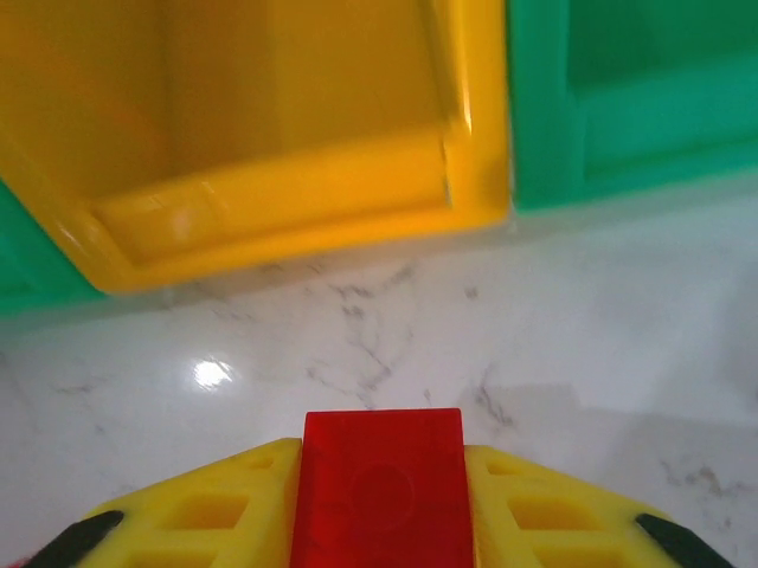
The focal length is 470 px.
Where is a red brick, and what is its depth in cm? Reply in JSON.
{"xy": [381, 478], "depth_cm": 8.3}
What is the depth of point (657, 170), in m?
0.12
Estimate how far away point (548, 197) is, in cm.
11.9
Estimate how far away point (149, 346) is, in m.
0.17
